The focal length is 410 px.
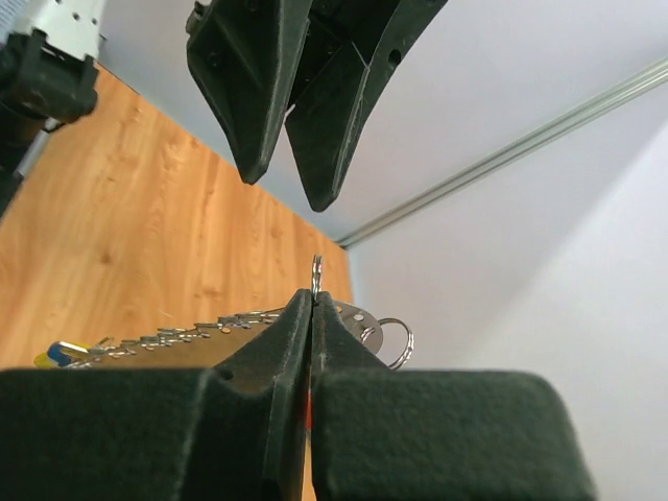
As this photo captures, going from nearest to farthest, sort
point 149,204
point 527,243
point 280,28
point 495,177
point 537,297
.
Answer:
1. point 280,28
2. point 149,204
3. point 537,297
4. point 527,243
5. point 495,177

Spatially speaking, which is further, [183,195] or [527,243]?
[527,243]

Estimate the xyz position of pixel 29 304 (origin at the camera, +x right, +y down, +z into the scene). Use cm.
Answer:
(-31.6, 5.9, 42.2)

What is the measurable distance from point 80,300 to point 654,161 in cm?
97.1

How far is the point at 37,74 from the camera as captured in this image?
38.8 centimetres

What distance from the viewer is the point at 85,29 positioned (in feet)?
1.35

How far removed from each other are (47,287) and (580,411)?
2.550ft

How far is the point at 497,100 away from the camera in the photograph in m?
0.86

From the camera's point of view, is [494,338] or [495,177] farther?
[495,177]

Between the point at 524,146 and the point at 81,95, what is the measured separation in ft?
2.89

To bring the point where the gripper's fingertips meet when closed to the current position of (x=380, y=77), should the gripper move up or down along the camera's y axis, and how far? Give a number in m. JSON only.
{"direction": "up", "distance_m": 0.097}

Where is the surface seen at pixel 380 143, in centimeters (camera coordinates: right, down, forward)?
(11.2, -23.5, 91.6)

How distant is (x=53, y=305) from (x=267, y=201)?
0.52 metres

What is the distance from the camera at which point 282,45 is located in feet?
0.50

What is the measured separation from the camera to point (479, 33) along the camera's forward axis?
2.439 feet

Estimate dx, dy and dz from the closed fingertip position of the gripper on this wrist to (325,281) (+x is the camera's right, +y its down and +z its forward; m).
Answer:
(-0.007, 0.059, 0.801)

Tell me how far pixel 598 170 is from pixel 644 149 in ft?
0.27

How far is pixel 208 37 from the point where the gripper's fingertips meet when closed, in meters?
0.12

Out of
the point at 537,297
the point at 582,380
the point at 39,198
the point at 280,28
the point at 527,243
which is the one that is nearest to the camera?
the point at 280,28

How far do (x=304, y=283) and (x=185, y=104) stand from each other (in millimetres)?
430

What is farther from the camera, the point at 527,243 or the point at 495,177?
the point at 495,177

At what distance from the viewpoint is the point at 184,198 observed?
2.255ft

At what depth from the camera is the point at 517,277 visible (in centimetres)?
81.6

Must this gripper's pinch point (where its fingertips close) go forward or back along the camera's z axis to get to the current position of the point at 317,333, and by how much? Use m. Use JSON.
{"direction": "back", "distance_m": 0.047}

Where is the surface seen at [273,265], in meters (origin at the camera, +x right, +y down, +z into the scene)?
(-0.113, 0.036, 0.813)

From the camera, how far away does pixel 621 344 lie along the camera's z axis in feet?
2.16

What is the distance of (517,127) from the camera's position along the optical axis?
0.92 meters
